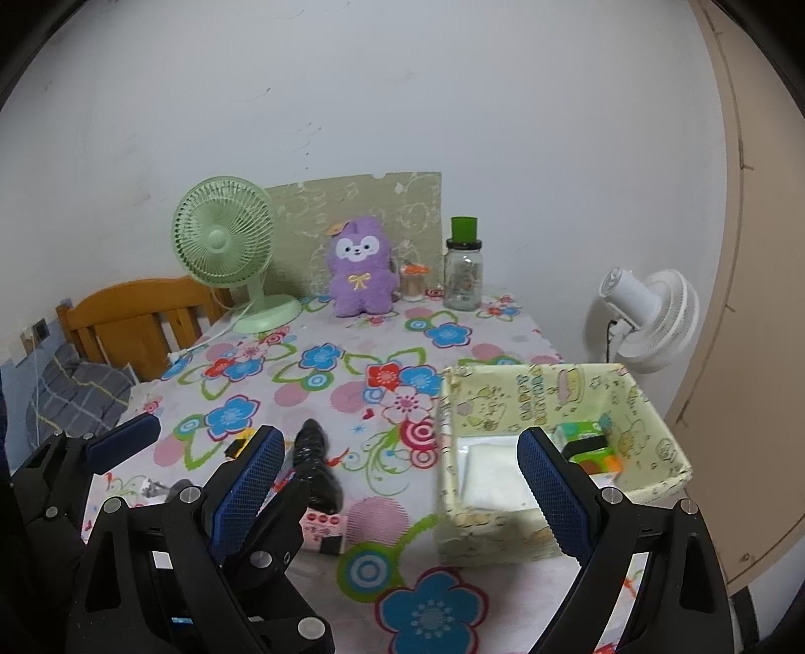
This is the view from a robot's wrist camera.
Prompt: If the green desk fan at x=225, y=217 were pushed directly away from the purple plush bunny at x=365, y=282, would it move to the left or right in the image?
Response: left

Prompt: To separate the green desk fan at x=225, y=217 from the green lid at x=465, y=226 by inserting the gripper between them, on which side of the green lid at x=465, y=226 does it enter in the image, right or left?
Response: left

